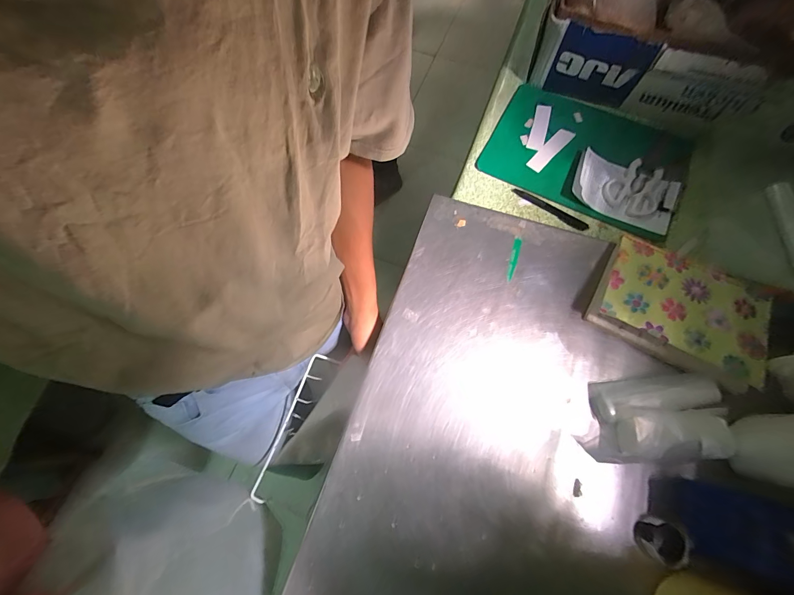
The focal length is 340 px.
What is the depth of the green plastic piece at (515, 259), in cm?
51.0
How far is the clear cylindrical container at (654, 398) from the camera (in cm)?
42.4
